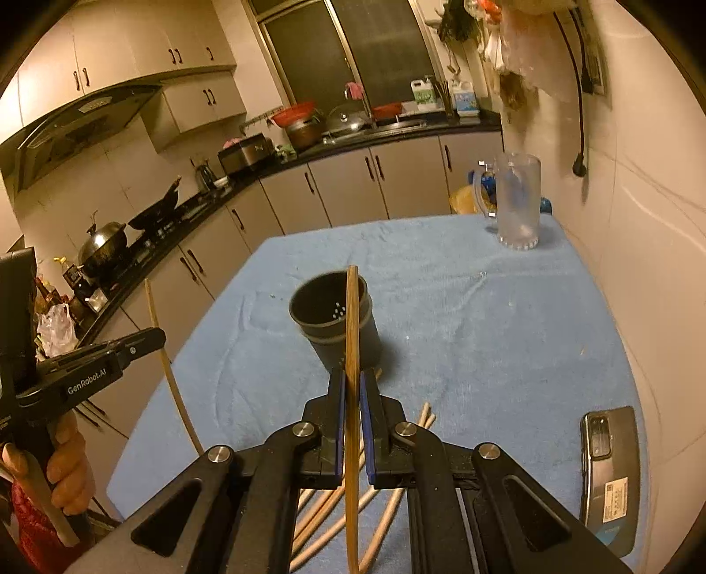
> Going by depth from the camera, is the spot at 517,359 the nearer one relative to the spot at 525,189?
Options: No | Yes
Yes
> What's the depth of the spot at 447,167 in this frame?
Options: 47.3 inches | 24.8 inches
47.3 inches
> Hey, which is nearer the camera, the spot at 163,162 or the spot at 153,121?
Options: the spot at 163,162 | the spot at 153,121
the spot at 153,121
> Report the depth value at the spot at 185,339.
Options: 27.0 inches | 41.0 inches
41.0 inches
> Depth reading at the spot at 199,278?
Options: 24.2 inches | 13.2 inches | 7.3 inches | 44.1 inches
44.1 inches
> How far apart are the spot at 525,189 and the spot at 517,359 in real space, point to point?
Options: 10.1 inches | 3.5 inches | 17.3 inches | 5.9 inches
10.1 inches
